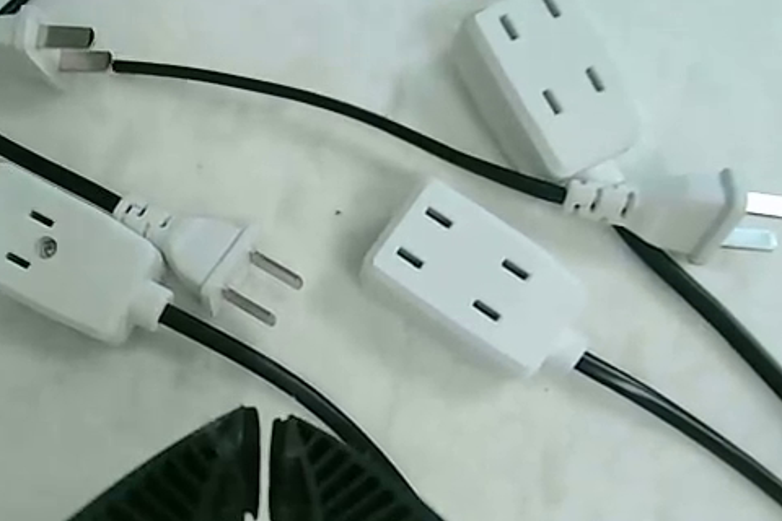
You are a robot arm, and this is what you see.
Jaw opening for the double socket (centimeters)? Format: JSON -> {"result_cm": 3.0}
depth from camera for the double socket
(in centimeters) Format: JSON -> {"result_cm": 17.7}
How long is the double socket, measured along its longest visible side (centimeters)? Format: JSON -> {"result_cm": 5.7}
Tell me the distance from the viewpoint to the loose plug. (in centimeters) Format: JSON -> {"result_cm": 19.2}
